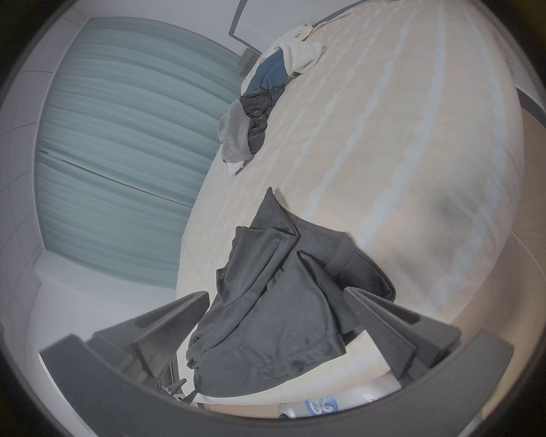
Prompt: Can you tell me whether pixel 157,249 or pixel 305,129 is closer to the camera?
Response: pixel 305,129

Prompt: Looking at this photo, is pixel 183,302 or pixel 318,192 farther from where the picture was taken?
Response: pixel 318,192

Prompt: Give me the range from the camera to pixel 349,108. In inches, please.
Response: 6.4 in

Prompt: Can you estimate how far pixel 318,192 is from pixel 183,302 (inches)?
Response: 6.7 in

Prompt: distance from camera to pixel 373,105 (inches)?
Response: 5.2 in

Prompt: How far away from the viewer does pixel 283,259 sit (inches)?
Response: 7.3 in

Prompt: So how far is pixel 373,105 from pixel 157,249 (inches)?
Response: 95.2 in

